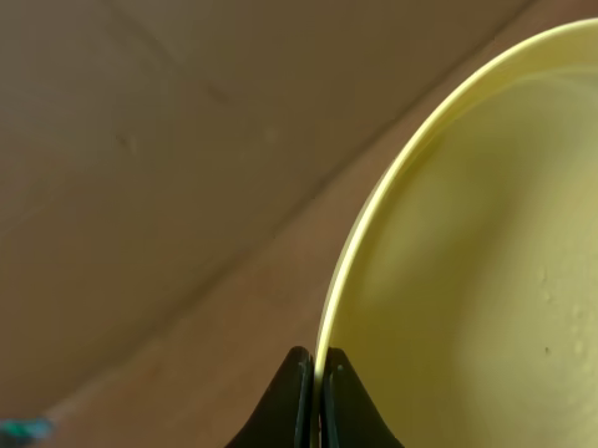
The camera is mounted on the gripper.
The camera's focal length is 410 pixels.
Of point [18, 192] and the pale yellow-green plate at pixel [540, 248], the camera is closer to the pale yellow-green plate at pixel [540, 248].
Seen from the camera, point [481, 46] lies at a depth of 47.4 centimeters.
From the viewpoint of this photo, point [410, 391] is 10.5 centimeters away.
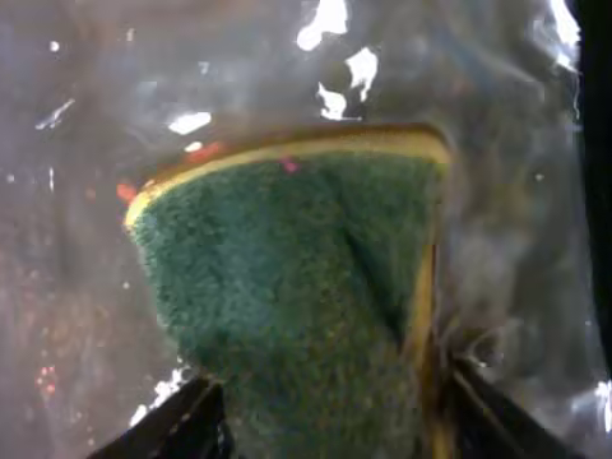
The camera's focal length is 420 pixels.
Seen from the camera, the green-and-yellow sponge at pixel [301, 281] lies at a depth of 7.8 centimeters.
From the viewpoint of this photo, point [295, 429] is 8.3 centimeters away.
